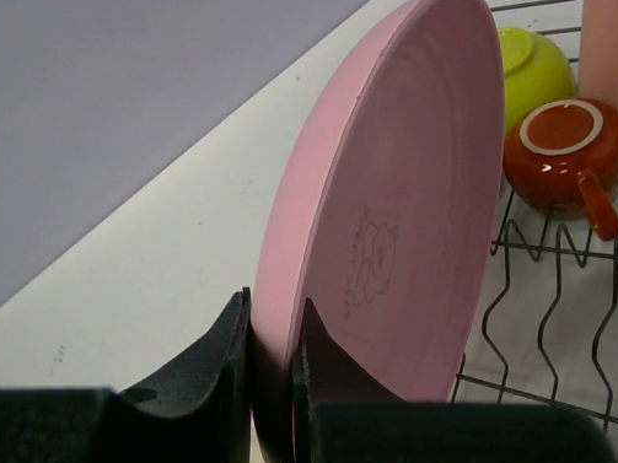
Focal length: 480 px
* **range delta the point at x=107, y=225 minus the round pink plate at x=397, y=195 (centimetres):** 50.0
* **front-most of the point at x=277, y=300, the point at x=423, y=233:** point at x=277, y=300
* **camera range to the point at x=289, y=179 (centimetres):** 11.6
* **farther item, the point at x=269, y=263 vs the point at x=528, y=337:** point at x=528, y=337
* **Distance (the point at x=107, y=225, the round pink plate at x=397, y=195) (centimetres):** 59.8
